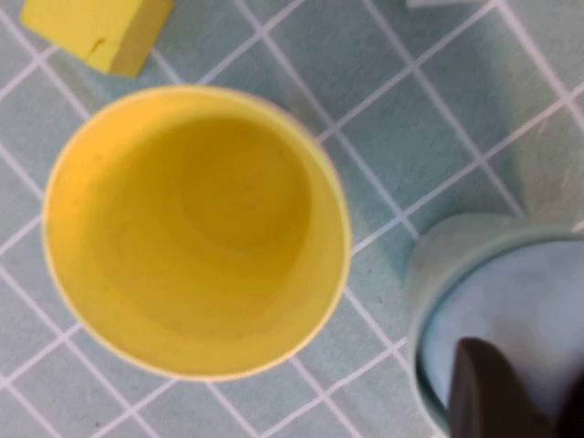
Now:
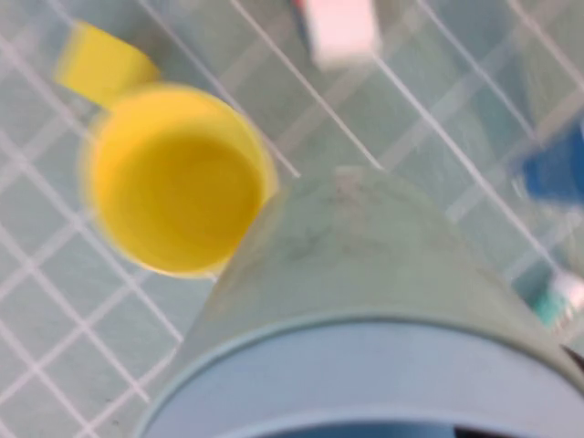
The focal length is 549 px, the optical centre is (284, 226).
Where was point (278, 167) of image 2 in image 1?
[329, 145]
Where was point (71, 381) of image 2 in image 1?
[54, 403]
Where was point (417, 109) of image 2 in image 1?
[543, 66]
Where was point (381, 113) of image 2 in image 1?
[489, 71]
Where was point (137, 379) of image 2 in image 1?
[136, 405]
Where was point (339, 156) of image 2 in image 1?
[419, 132]
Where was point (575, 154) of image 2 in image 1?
out of view
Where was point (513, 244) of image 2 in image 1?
out of view
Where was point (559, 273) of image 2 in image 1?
out of view
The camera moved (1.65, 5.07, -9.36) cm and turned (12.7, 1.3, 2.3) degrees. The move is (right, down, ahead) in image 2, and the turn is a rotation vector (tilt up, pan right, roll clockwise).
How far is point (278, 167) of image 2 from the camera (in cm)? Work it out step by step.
In image 1: (329, 145)
Lens distortion: small
Without the rotation = (329, 145) rotated by (-12.7, -1.3, -2.3) degrees = (315, 266)
Shift in y = 266 - 167 = 99 px
Pixels from centre = 266 - 226 = 40 px
Depth = (focal length × move down - pixels from centre × move ahead) / shift = (549 × 5.07 - 40 × (-9.36)) / 99 = (2783.43 - (-374.4)) / 99 = 3157.83 / 99 = 31.9 cm
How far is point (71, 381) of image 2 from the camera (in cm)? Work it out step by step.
In image 1: (54, 403)
Lens distortion: small
Without the rotation = (54, 403) rotated by (-12.7, -1.3, -2.3) degrees = (24, 564)
Shift in y = 564 - 381 = 183 px
Pixels from centre = 564 - 226 = 338 px
Depth = (focal length × move down - pixels from centre × move ahead) / shift = (549 × 5.07 - 338 × (-9.36)) / 183 = (2783.43 - (-3163.68)) / 183 = 5947.11 / 183 = 32.5 cm
